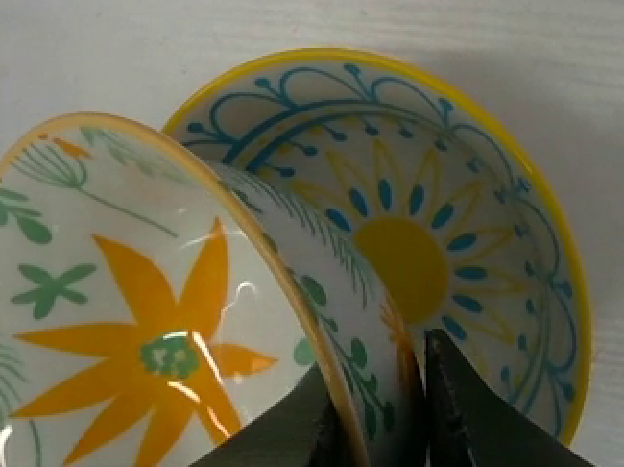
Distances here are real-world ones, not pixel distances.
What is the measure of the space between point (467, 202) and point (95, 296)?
9.1 centimetres

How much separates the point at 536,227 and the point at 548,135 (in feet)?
0.108

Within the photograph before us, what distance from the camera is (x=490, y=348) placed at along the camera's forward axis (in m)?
0.191

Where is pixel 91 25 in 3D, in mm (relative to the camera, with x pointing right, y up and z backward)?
(-72, 68, -258)

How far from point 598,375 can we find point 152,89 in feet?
0.536

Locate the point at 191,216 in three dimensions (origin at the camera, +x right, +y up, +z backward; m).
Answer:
(-0.025, 0.004, -0.163)

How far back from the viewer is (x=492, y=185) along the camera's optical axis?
18.2 centimetres

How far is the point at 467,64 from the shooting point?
0.198m

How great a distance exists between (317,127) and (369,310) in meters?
0.080

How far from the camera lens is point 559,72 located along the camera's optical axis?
18.6cm

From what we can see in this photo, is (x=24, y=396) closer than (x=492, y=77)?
Yes

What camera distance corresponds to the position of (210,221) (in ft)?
0.537

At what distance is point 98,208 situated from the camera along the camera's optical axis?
160 millimetres

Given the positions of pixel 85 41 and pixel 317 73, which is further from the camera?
pixel 85 41

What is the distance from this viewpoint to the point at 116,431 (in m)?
0.170

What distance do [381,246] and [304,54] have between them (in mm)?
63

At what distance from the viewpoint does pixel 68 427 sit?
16.8 centimetres

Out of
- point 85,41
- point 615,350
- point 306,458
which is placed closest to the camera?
point 306,458

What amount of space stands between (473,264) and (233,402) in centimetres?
7.0

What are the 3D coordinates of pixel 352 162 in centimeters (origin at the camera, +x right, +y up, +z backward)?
(1.1, 1.8, -19.7)

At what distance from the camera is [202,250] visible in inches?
6.61

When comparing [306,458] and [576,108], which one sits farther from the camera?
[576,108]

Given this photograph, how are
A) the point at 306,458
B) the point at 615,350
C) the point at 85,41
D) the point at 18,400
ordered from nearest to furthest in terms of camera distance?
the point at 306,458 → the point at 18,400 → the point at 615,350 → the point at 85,41
